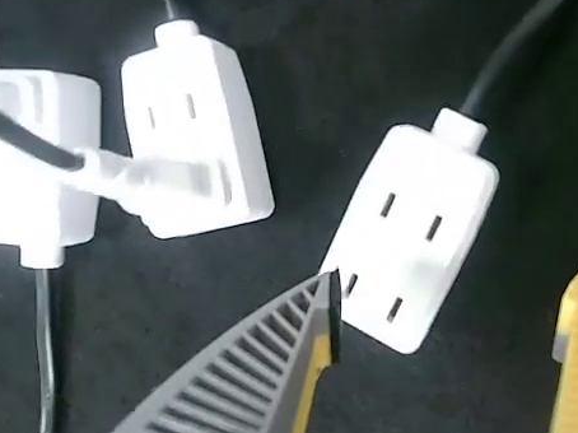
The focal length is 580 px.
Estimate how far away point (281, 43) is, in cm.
16.3
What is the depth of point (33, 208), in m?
0.161
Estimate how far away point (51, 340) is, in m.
0.179
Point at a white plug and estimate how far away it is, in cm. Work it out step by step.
Location: (425, 189)
Opposite edges: (358, 328), (464, 116)
Size in pixels = sqrt((464 - 358)^2 + (328 - 116)^2) = 237 px
Physical size ≈ 5.3 cm
Depth = focal length * physical size / size in pixels = 580 * 5.3 / 237 = 13.0 cm
